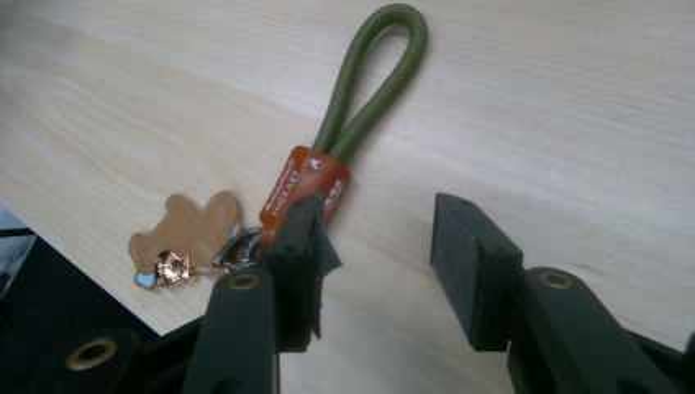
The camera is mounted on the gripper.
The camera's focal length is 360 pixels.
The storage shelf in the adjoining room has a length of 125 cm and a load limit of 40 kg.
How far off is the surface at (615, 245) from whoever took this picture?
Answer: 109 mm
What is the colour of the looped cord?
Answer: Olive green
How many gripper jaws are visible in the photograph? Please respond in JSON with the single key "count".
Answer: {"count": 2}
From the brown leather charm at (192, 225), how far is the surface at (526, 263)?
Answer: 131 mm
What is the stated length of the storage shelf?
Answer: The stated length of the storage shelf is 125 cm.
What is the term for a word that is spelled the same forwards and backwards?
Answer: Such a word is called a palindrome.
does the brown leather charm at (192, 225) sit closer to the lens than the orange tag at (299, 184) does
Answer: No
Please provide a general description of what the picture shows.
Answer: The picture shows a keychain with a green cord loop, a brown sleeve and a tan charm lying on a light wood-grain surface, with the dark jaws of a gripper in the foreground.
